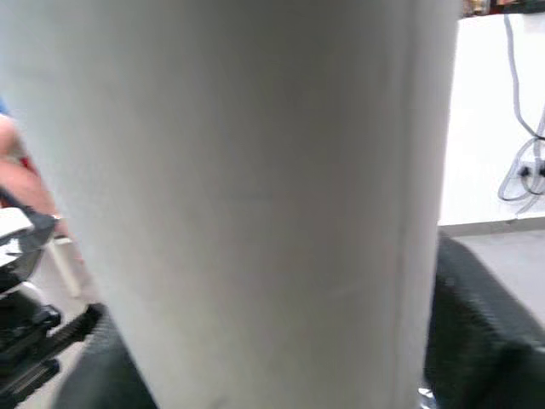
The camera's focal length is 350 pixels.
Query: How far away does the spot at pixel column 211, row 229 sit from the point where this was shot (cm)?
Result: 3.9 cm.
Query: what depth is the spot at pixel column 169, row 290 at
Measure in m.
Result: 0.043 m.
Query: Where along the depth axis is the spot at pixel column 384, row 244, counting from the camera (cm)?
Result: 4.4 cm.
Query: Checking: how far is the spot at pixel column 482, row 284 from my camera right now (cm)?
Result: 6.0 cm.
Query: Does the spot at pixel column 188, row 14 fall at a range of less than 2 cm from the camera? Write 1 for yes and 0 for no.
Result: 0
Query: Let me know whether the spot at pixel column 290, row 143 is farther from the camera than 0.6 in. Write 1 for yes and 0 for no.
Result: 1
